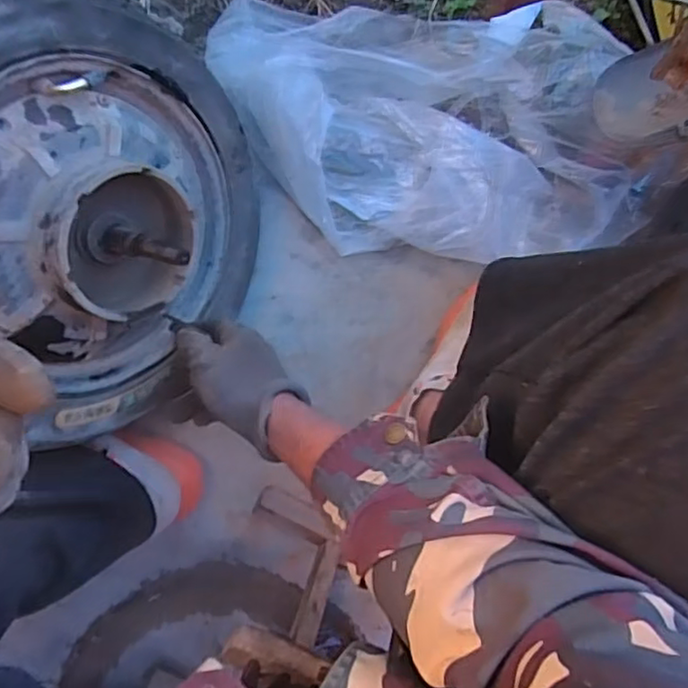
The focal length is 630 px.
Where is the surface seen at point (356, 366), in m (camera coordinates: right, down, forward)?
(0.017, 0.025, 0.731)

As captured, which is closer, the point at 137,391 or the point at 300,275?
the point at 137,391

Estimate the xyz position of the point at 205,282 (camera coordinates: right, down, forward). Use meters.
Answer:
(-0.134, -0.062, 0.631)

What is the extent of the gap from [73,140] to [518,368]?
365 millimetres

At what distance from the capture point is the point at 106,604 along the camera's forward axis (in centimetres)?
73.2

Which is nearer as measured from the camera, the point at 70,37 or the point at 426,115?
the point at 70,37

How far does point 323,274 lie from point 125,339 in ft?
0.748

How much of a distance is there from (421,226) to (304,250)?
0.134 metres

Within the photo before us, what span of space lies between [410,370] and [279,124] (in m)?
0.310

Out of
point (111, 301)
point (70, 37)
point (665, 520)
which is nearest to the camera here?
point (665, 520)

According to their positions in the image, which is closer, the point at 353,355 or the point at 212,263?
the point at 212,263

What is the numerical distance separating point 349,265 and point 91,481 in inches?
13.15

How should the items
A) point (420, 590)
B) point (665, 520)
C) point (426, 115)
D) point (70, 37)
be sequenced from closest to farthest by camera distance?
point (665, 520) → point (420, 590) → point (70, 37) → point (426, 115)

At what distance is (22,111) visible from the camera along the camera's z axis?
46.0cm

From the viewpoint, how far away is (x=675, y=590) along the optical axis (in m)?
0.292

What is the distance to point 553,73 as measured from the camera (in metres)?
0.636

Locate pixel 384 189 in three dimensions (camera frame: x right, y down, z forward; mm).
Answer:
(46, -172, 687)

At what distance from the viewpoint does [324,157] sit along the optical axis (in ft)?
2.226

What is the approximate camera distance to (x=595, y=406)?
324 mm

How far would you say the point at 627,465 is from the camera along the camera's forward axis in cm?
30.2

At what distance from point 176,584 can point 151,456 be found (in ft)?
0.580

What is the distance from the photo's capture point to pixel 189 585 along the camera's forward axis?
742 millimetres

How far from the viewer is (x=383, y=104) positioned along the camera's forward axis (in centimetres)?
66.7
